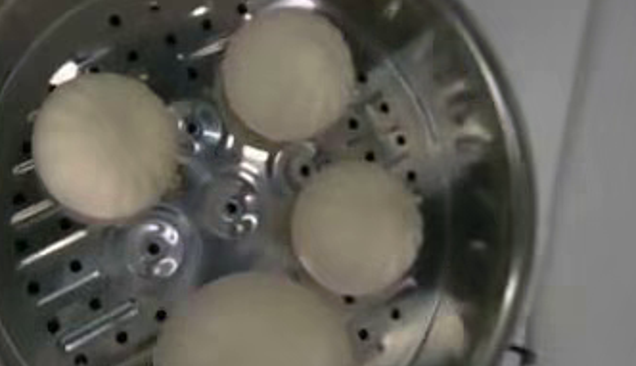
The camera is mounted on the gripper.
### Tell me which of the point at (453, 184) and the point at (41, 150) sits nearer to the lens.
the point at (41, 150)

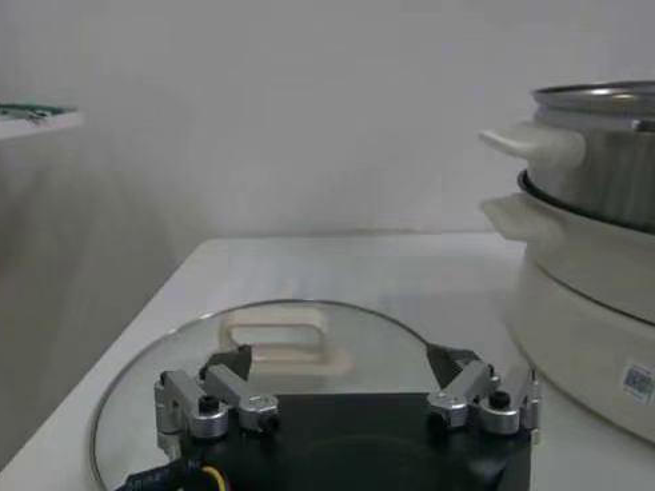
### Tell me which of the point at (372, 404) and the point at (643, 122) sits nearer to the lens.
the point at (372, 404)

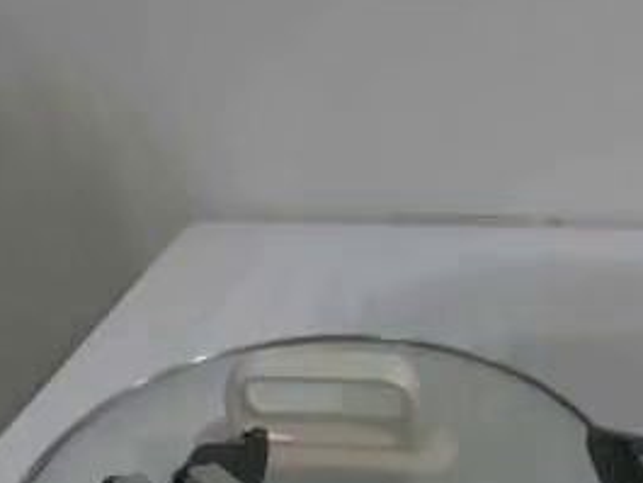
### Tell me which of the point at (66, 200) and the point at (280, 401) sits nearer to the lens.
the point at (280, 401)

